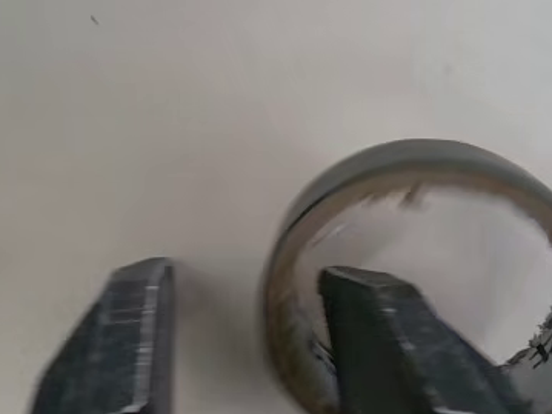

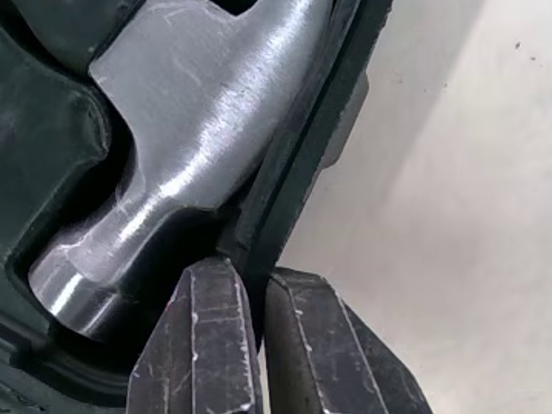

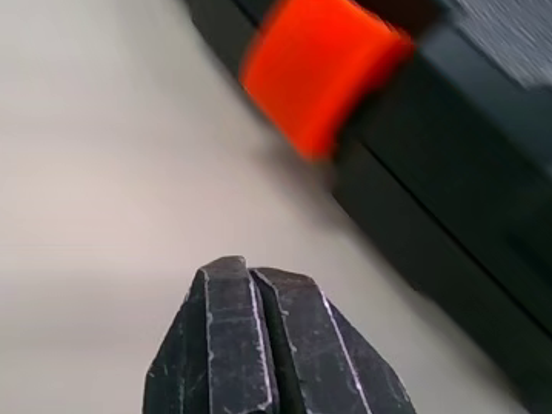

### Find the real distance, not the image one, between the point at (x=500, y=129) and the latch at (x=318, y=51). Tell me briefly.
Roughly 4.8 centimetres in a straight line.

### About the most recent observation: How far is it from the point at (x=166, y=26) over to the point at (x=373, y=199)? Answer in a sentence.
It's about 9.1 centimetres.

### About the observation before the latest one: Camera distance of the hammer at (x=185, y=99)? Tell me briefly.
Estimated at 9.6 centimetres.

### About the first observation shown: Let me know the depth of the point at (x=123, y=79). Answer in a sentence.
It's roughly 11.6 centimetres from the lens.

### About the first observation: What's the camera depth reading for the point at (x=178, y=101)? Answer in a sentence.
The camera is 11.7 centimetres from the point at (x=178, y=101).

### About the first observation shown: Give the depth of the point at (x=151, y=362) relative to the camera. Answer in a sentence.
It's 6.9 centimetres away.

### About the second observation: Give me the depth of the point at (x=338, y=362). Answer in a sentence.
The depth is 6.4 centimetres.

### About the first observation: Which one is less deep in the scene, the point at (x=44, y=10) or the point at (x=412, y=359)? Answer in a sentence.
The nearer one is the point at (x=412, y=359).

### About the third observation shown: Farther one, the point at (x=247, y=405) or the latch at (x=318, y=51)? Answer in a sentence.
My answer is the latch at (x=318, y=51).

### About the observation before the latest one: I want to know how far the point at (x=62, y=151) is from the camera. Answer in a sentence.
That's 11.4 centimetres.

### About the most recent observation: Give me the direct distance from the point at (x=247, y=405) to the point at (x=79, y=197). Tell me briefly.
roughly 10.5 centimetres

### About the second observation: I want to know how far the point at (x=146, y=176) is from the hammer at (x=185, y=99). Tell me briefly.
Estimated: 1.4 centimetres.

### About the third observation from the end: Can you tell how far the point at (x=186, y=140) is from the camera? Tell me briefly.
Somewhere near 11.5 centimetres.

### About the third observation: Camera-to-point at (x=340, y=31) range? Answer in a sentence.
It's roughly 15.3 centimetres from the lens.

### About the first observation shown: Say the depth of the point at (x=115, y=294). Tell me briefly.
Looks like 8.3 centimetres.

